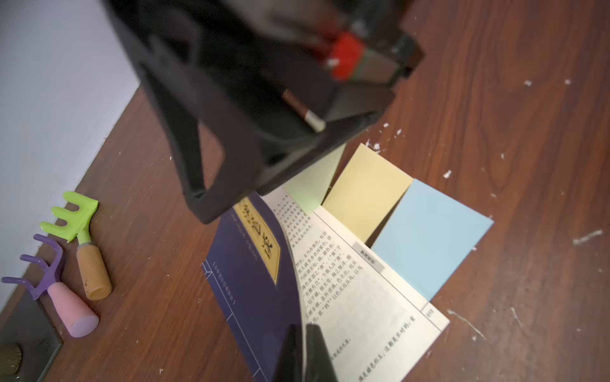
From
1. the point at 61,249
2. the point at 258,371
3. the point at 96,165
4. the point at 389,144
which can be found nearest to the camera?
the point at 258,371

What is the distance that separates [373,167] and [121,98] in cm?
51.1

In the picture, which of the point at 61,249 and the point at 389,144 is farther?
the point at 61,249

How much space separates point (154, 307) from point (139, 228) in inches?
4.24

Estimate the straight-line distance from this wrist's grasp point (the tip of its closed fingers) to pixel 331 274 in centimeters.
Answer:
9.7

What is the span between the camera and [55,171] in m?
0.391

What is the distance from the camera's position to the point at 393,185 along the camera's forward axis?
194mm

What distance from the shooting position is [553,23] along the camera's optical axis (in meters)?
0.192

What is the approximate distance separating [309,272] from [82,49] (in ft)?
1.767

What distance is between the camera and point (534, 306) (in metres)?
0.141

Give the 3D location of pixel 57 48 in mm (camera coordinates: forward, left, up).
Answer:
(355, 411, 243)

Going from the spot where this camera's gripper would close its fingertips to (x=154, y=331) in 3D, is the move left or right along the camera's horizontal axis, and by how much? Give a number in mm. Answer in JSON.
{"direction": "left", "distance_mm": 166}

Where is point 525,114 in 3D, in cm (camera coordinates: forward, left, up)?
(17.7, -18.2, 7.0)

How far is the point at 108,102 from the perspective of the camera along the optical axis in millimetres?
423

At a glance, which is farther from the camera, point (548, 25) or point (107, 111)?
point (107, 111)

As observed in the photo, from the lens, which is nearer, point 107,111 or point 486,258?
point 486,258

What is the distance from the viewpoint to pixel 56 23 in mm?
347

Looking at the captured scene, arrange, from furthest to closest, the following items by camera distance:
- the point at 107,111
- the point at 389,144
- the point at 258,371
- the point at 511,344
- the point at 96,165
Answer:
the point at 107,111
the point at 96,165
the point at 389,144
the point at 258,371
the point at 511,344

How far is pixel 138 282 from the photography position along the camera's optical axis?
263 millimetres

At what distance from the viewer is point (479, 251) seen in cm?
16.0

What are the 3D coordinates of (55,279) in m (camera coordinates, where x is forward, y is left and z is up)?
(0.304, 0.357, -0.099)

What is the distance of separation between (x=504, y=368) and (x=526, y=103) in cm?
19.1

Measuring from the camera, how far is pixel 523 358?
0.136 metres

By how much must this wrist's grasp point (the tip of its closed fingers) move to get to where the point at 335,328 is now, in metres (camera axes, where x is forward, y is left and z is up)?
(0.080, -0.025, -0.044)

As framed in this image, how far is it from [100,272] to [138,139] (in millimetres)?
205

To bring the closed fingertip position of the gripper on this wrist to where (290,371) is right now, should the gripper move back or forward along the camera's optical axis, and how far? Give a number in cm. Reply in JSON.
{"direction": "back", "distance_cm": 2.9}

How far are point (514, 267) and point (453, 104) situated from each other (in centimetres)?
13.7
